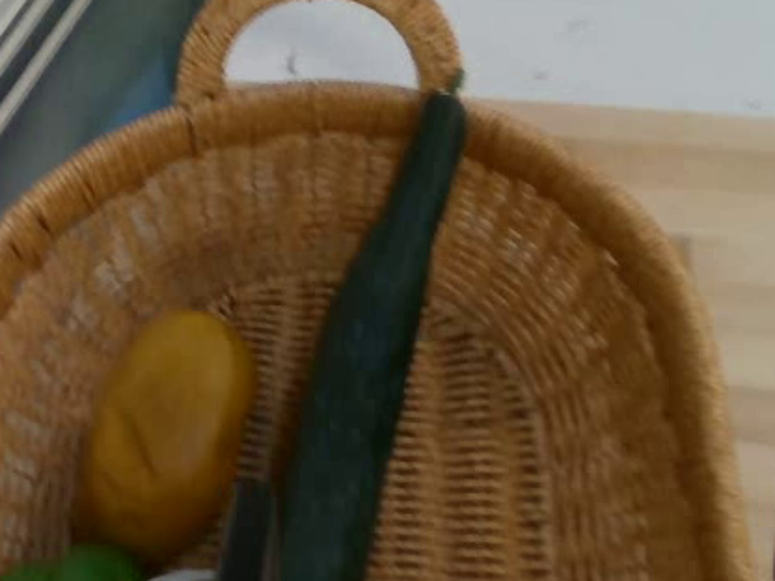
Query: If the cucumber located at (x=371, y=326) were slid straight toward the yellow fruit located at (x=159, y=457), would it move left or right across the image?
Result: left
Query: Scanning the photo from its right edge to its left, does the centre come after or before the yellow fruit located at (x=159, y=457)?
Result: before
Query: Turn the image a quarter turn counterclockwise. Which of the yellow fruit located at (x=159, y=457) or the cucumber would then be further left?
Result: the cucumber
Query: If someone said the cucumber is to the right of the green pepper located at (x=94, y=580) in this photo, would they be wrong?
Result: no
